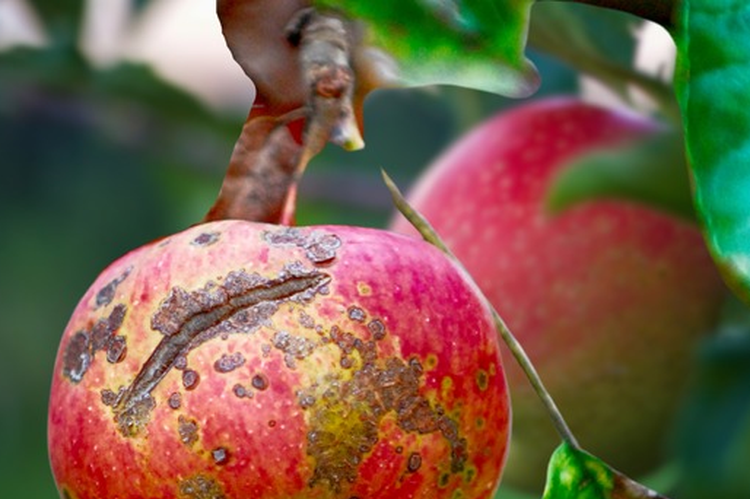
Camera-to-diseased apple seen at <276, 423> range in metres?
Around 0.325 m.
